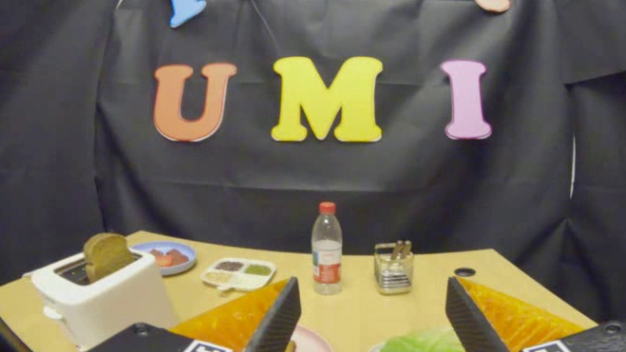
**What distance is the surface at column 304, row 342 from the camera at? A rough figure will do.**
about 423 mm

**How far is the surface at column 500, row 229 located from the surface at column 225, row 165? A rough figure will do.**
about 990 mm

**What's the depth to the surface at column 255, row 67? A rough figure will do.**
about 972 mm

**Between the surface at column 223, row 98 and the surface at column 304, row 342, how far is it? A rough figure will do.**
about 872 mm

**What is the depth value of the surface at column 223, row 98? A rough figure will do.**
about 990 mm

